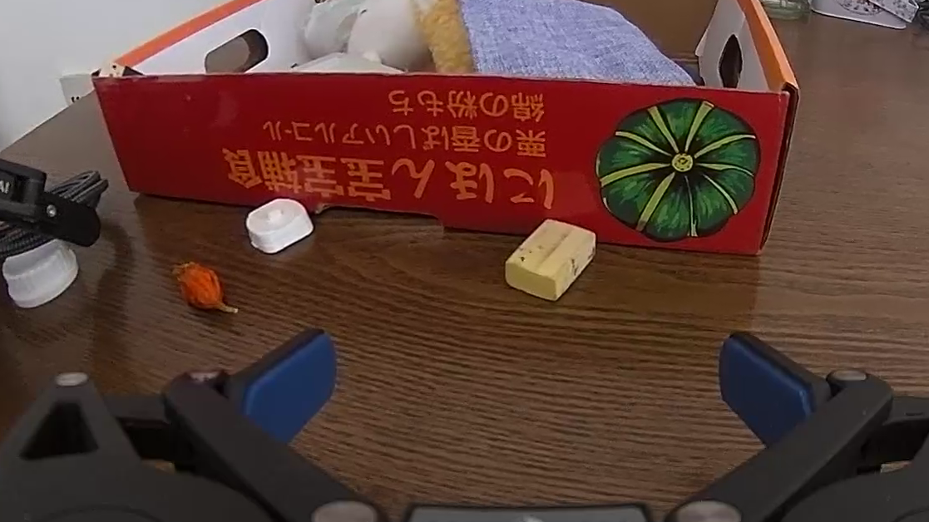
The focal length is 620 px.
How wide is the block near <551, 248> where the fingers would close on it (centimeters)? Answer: I'd put it at 3.4 centimeters.
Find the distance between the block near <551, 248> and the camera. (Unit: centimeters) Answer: Roughly 22.7 centimeters.
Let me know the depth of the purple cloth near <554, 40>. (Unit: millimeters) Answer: That's 290 millimeters.
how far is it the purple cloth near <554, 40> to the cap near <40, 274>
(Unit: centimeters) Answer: Straight line: 26.9 centimeters.
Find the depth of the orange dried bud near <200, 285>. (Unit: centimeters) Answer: Roughly 21.3 centimeters.
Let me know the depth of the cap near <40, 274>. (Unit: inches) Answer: I'd say 8.4 inches.
